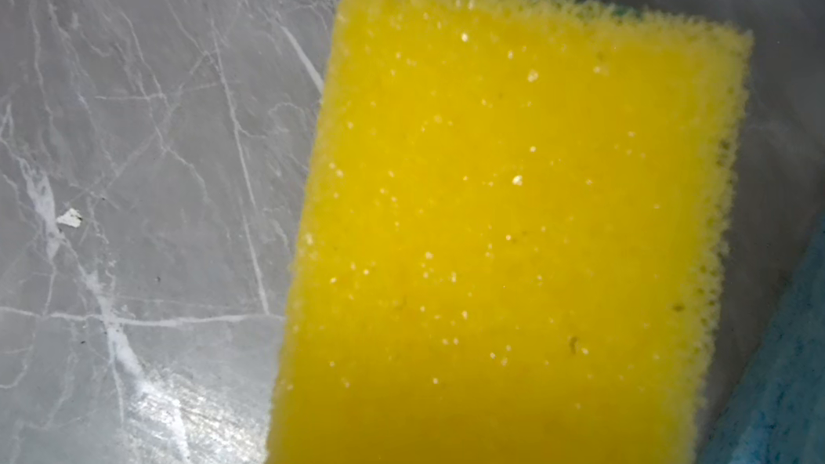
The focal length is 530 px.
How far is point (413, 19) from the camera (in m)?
0.09
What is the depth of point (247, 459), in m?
0.17
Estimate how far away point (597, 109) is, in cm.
8.6
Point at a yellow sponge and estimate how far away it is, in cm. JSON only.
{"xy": [520, 198], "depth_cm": 8.5}
